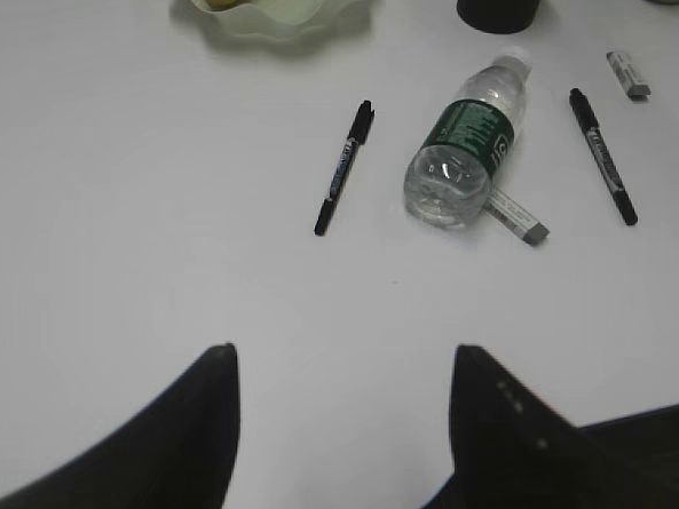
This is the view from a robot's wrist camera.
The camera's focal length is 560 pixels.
farther of the spot at x=562, y=222 and the spot at x=641, y=396 = The spot at x=562, y=222
farther of the spot at x=239, y=145 and the spot at x=66, y=355 = The spot at x=239, y=145
farther of the spot at x=373, y=454 and the spot at x=157, y=283 = The spot at x=157, y=283
